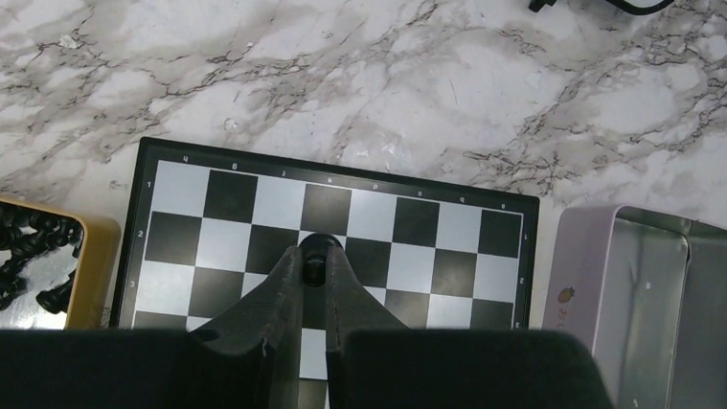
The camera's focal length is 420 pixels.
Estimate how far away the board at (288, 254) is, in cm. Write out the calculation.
Physical size ≈ 27.9 cm
Endpoints: (125, 231), (530, 290)
Size in pixels = √((530 - 125)² + (290 - 231)²) = 409 px
Depth = focal length × physical size / size in pixels = 420 × 27.9 / 409 = 28.7 cm
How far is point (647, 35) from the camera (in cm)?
34.6
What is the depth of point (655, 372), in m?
0.32
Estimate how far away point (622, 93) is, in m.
0.34
